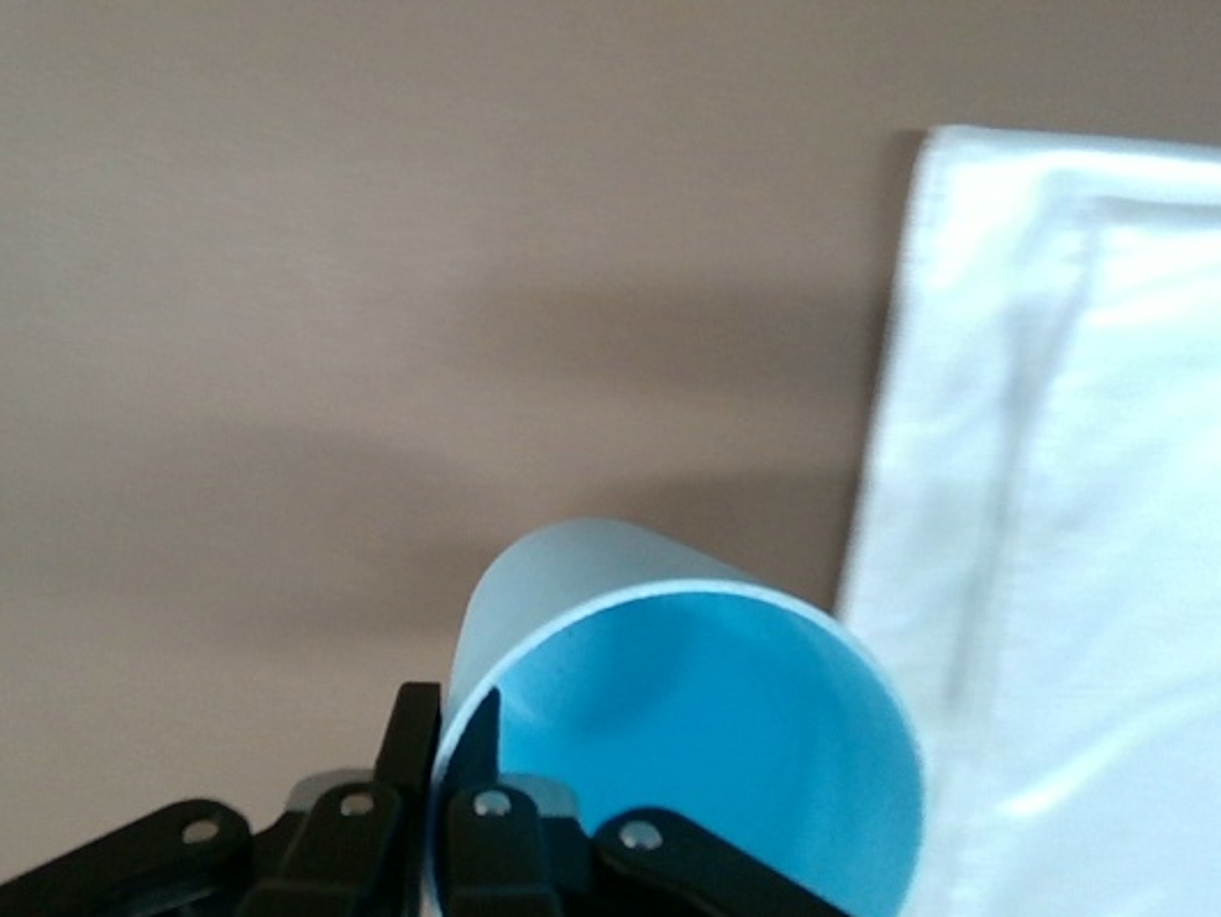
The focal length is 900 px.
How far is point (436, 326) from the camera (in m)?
0.27
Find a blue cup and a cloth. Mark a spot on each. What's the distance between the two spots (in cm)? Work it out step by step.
Blue cup: at (666, 680), depth ≈ 21.2 cm
Cloth: at (1040, 565), depth ≈ 27.1 cm
Difference across the image ≈ 12.7 cm
Depth difference = 27.1 − 21.2 = 5.9 cm
Distance = √(difference across the image² + depth difference²) = √(12.7² + 5.9²) = 14.0 cm
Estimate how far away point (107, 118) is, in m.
0.27
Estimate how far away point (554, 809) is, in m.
0.12
